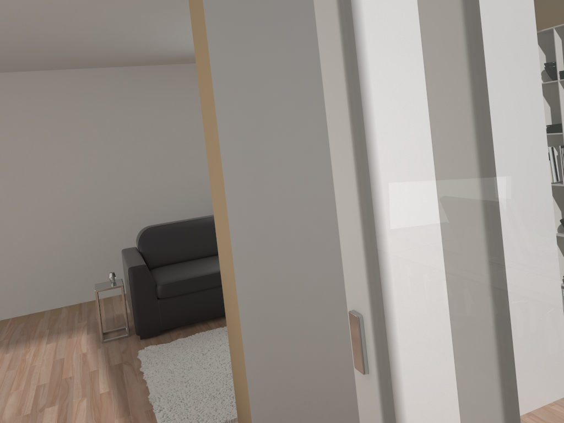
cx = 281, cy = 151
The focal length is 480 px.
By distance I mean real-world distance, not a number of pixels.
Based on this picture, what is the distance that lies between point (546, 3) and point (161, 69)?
5.50 metres

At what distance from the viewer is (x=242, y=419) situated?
2.17 meters

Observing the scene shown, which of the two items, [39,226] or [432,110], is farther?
[39,226]

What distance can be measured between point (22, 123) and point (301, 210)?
4.32 metres

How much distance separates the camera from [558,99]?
0.69 metres

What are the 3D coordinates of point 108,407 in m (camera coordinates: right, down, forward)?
(-1.12, 1.65, 3.13)

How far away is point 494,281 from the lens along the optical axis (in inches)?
33.1

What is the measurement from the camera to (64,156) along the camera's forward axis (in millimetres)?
5415

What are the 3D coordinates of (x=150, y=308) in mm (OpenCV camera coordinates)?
(-1133, 1350, 4165)

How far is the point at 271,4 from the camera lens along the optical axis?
2.07 meters

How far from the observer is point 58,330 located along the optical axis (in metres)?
4.65

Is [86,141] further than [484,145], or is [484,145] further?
[86,141]

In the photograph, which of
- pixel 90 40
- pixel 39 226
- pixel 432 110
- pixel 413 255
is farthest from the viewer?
pixel 39 226

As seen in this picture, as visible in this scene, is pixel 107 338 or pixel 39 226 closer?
pixel 107 338

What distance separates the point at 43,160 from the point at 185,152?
1563mm

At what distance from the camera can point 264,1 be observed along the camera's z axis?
6.75 feet

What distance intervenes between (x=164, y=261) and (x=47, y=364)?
130 centimetres

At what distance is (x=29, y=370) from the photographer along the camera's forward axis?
381 cm

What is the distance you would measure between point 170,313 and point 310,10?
3.12m

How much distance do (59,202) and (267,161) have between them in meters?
4.15

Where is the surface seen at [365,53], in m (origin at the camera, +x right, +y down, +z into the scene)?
(0.20, -0.23, 1.13)

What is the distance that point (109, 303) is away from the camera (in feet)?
17.5

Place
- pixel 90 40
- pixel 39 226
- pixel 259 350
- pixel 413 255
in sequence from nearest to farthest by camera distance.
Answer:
1. pixel 413 255
2. pixel 259 350
3. pixel 90 40
4. pixel 39 226
